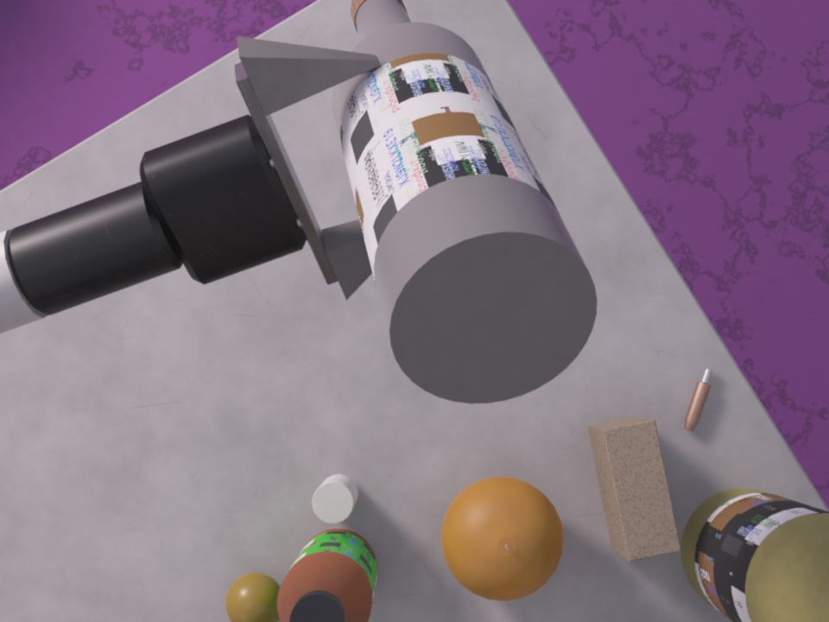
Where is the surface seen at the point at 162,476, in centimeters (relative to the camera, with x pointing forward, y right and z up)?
(80.5, -17.6, -11.6)

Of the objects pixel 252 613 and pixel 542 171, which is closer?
pixel 252 613

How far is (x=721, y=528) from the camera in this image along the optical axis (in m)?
0.727

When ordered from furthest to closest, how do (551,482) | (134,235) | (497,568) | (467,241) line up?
(551,482) → (497,568) → (134,235) → (467,241)

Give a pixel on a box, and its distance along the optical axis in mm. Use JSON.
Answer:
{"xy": [634, 488], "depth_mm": 738}

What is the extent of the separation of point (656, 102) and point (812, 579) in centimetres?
95.9

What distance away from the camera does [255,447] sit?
80.6cm

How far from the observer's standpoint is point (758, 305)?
1.420m

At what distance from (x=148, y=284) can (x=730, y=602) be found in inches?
17.34

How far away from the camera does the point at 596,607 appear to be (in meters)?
0.800

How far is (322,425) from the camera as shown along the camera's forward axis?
807 millimetres

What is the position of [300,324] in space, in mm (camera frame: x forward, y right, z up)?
(811, -80, -9)

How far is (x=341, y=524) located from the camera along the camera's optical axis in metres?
0.803

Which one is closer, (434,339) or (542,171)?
(434,339)

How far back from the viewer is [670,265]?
0.814 metres

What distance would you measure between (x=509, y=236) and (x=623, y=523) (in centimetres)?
39.4

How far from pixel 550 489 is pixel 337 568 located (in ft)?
0.644

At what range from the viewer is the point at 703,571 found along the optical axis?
0.741 m

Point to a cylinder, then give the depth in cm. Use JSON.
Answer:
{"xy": [335, 498], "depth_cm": 74.4}
